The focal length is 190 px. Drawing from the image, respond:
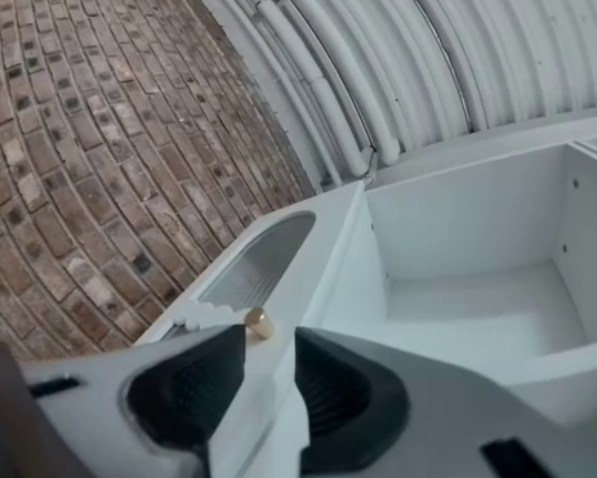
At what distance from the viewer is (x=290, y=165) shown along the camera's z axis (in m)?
0.93

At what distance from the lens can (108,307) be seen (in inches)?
11.60

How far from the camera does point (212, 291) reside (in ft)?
1.03

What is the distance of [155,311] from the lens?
37.8cm

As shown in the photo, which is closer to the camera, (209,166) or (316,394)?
(316,394)

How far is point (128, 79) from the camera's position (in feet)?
1.10

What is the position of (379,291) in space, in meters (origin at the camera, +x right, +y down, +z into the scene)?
(0.156, 0.101, 0.358)

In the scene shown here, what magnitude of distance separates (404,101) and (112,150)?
135.8 cm

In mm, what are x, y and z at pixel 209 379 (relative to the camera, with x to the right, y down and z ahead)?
(-41, 68, 76)

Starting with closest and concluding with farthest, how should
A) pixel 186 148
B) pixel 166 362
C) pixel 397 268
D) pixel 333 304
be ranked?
pixel 166 362, pixel 333 304, pixel 397 268, pixel 186 148

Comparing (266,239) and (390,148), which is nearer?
(266,239)

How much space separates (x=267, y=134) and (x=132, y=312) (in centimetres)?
84.6

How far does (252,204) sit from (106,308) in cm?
54.2

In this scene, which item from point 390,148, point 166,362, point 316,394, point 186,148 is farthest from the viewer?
point 390,148

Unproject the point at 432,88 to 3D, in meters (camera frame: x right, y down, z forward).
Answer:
(0.768, -0.821, 0.817)

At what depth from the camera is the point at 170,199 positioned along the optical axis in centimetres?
44.6

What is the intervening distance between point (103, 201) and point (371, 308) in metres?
0.58

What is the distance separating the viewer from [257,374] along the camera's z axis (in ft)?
0.43

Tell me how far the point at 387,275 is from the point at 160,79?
34.11 inches

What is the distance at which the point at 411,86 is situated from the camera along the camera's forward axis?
2.842ft

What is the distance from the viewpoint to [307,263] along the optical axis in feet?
0.74

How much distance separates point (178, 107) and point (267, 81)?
0.59 meters

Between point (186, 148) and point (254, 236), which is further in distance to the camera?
point (186, 148)
